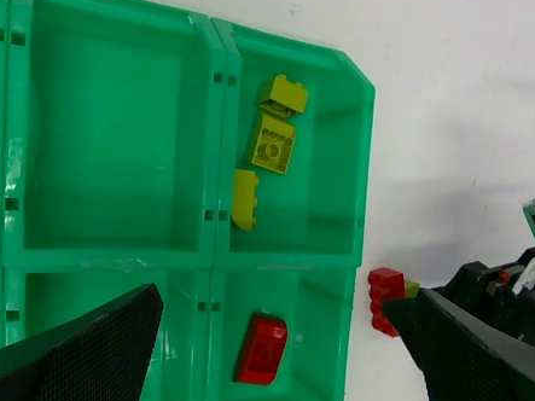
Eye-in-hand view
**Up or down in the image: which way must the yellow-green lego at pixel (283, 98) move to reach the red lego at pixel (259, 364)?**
down

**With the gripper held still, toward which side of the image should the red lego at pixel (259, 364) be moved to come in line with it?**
right

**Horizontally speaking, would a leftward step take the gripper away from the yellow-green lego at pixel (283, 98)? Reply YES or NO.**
NO

